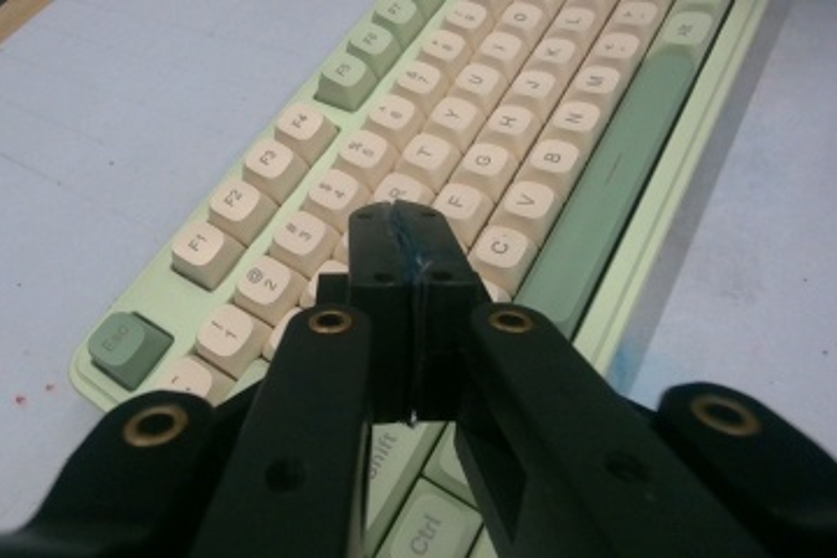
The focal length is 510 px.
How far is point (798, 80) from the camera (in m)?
0.191
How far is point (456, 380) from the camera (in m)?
0.087
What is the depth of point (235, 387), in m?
0.140
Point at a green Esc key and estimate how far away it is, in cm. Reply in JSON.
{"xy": [129, 347], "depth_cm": 14.6}
